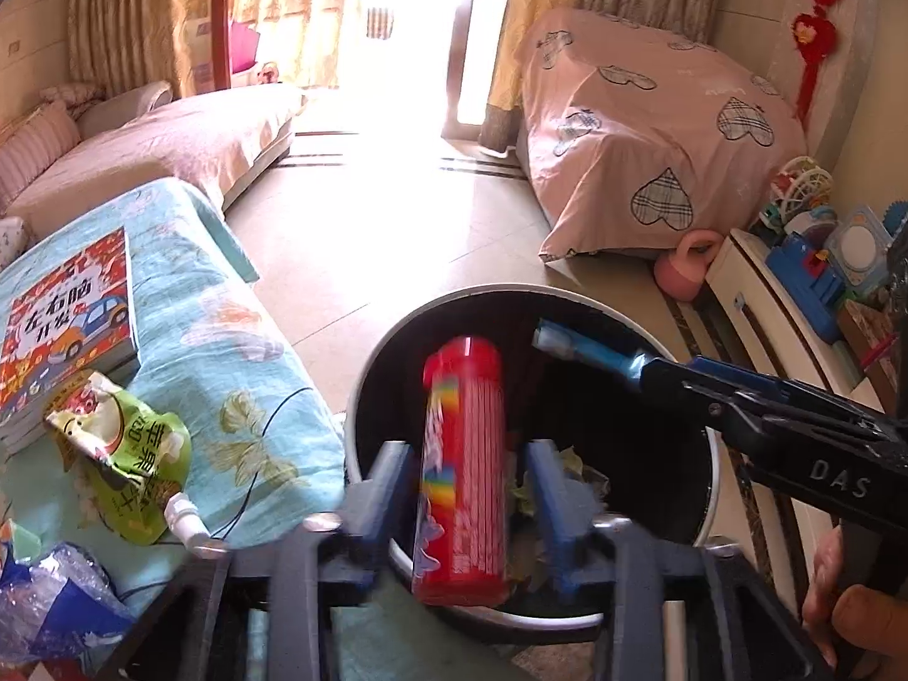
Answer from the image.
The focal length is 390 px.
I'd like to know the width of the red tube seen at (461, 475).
About 0.023 metres.

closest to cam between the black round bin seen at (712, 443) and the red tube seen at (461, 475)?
The red tube.

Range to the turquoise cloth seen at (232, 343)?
About 0.216 metres.

